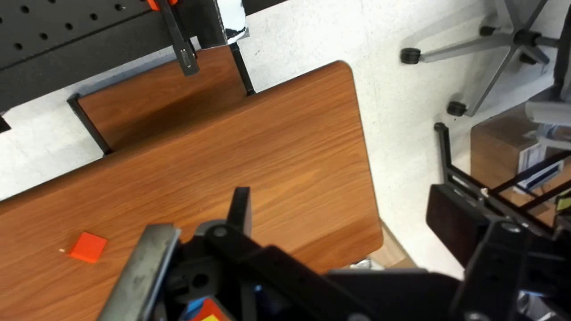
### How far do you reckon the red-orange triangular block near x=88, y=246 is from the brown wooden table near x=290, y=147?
Approx. 263 millimeters.

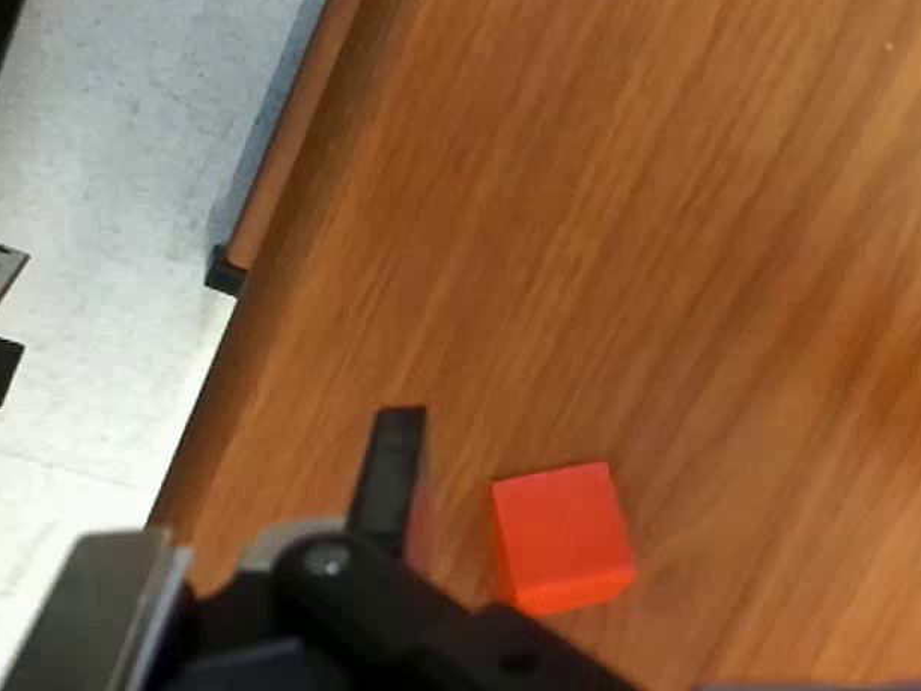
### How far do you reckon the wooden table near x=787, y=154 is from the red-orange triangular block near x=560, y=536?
Approx. 102 millimeters.

